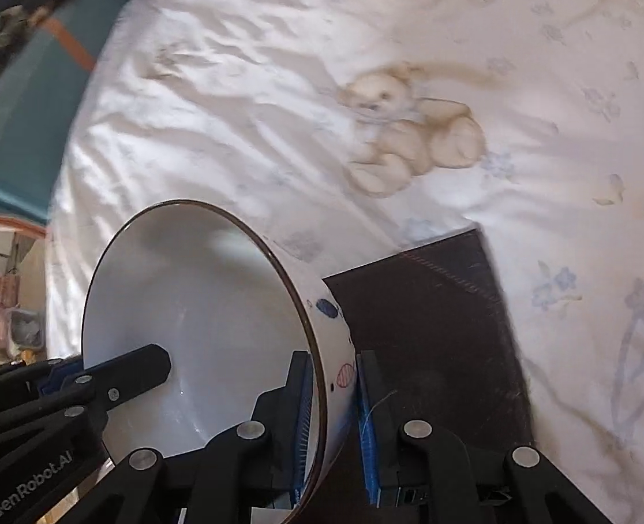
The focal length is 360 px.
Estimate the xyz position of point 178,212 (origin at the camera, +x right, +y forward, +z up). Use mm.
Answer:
(-54, 125, 18)

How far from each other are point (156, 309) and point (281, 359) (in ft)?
0.208

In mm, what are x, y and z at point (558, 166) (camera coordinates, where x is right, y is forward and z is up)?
(147, 181, 61)

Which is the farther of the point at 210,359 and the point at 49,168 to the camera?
the point at 49,168

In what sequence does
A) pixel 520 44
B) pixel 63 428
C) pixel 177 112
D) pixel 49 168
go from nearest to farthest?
pixel 63 428 → pixel 520 44 → pixel 177 112 → pixel 49 168

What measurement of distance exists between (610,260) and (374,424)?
172mm

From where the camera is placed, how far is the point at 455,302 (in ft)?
0.655

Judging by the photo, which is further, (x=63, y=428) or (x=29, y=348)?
(x=29, y=348)

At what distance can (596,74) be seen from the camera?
0.179 meters

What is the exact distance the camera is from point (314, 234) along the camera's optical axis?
0.256 metres

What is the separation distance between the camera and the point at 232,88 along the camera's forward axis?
344mm

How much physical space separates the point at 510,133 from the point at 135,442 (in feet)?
0.920

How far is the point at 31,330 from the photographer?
49.13 inches

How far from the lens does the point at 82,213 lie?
0.405m

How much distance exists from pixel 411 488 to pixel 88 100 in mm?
759

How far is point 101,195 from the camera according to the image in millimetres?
401

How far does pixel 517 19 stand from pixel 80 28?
89.0 cm

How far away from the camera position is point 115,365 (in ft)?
0.414

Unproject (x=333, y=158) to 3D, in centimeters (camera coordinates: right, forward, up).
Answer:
(0.9, 26.5, 8.0)

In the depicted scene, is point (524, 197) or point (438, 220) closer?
point (524, 197)

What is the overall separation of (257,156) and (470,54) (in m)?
0.199

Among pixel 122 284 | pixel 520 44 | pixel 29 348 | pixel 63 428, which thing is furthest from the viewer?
pixel 29 348

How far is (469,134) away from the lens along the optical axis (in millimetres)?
217
